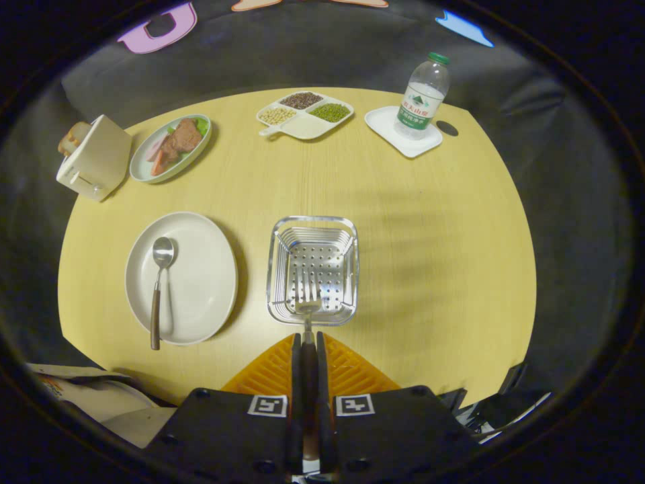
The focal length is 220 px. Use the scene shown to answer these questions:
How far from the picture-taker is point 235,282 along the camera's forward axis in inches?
10.14

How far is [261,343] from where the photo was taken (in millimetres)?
260

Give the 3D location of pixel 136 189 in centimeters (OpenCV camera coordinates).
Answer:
(-41.2, -14.3, 34.5)

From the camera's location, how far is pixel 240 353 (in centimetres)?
25.5

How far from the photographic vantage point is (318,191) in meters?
0.329

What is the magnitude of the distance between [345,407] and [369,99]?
1.901ft

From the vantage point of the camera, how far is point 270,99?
0.419 metres

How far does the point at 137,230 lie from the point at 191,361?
0.974 feet

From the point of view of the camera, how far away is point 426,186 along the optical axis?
1.084 feet

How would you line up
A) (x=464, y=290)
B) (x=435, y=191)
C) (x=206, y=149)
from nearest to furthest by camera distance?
(x=464, y=290) → (x=435, y=191) → (x=206, y=149)

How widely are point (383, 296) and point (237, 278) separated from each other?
7.63 inches

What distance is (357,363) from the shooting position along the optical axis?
0.324 ft

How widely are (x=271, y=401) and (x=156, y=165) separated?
472mm

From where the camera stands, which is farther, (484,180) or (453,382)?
(484,180)

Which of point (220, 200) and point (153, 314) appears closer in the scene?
point (153, 314)

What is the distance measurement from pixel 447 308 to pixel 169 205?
1.649ft

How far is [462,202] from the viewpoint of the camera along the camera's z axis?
1.057 ft

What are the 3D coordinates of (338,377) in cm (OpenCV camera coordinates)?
(0.9, 7.4, 8.6)

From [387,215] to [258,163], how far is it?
238 millimetres

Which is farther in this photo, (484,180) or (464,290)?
(484,180)

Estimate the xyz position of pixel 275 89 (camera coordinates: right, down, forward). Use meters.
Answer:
(-0.117, -0.466, 0.438)

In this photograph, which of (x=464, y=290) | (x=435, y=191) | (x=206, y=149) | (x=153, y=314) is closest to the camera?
(x=153, y=314)

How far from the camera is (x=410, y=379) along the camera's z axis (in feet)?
0.781
